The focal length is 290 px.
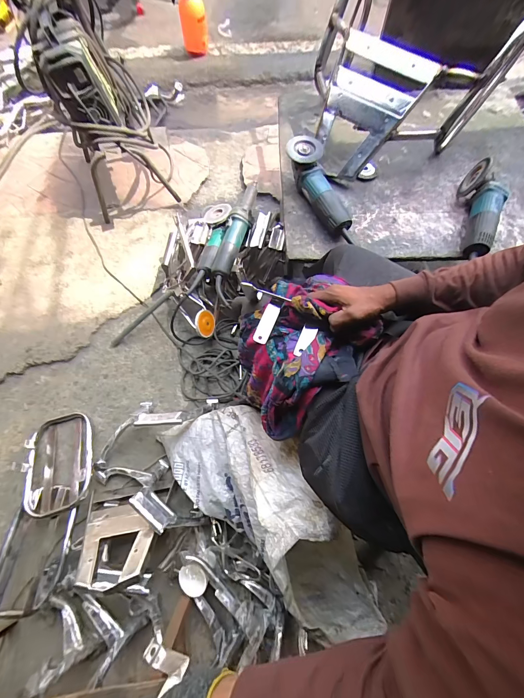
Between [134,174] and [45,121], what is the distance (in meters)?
1.003

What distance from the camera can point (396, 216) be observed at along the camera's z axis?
0.825 m

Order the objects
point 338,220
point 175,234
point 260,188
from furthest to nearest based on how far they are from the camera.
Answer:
point 260,188 → point 175,234 → point 338,220

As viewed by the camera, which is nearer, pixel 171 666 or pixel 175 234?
pixel 171 666

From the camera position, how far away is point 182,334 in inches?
43.99

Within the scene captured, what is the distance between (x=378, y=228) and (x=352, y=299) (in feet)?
1.468

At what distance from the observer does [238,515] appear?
2.462 ft

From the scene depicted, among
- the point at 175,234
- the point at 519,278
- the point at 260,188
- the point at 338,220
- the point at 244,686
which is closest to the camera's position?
the point at 244,686

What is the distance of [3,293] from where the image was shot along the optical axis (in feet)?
3.835

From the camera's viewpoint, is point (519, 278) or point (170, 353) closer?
point (519, 278)

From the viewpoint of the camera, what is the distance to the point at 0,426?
40.32 inches

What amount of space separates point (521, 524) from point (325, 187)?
821 millimetres

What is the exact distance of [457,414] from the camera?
0.722ft

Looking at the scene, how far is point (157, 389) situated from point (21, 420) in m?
0.486

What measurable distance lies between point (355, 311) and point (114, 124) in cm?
111.9

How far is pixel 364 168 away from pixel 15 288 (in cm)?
137.6

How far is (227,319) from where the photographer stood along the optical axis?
111.3cm

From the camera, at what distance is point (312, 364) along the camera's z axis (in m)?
0.472

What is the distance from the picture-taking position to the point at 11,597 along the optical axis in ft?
2.629

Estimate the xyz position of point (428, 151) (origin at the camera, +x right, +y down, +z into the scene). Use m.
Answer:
(0.542, -0.645, 0.943)

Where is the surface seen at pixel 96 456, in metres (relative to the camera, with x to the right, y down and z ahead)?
(-0.546, 0.357, 0.957)

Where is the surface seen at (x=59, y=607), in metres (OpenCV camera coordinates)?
(-0.552, 0.704, 0.790)

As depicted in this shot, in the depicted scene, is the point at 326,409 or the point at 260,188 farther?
the point at 260,188
